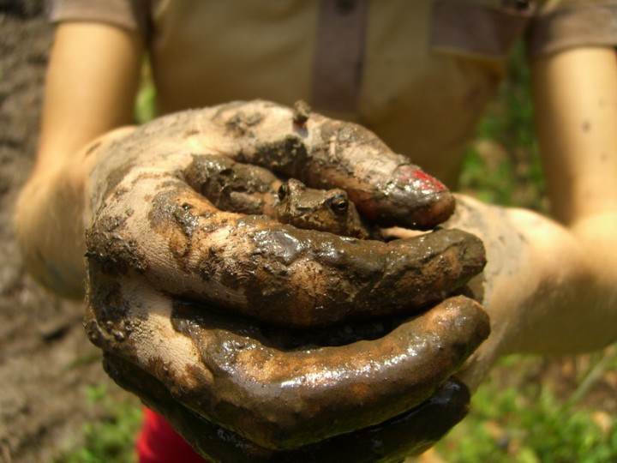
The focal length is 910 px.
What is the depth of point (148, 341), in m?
0.212
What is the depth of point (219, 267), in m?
0.206
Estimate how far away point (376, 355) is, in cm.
20.7
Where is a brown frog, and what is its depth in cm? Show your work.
Location: (320, 210)
Edge pixels: (278, 195), (378, 234)
Size in pixels = sqrt((378 - 278)^2 + (234 - 195)^2) = 107 px
Physical size ≈ 2.6 cm
Distance from the camera = focal length * physical size / size in pixels = 910 * 2.6 / 107 = 22.1 cm
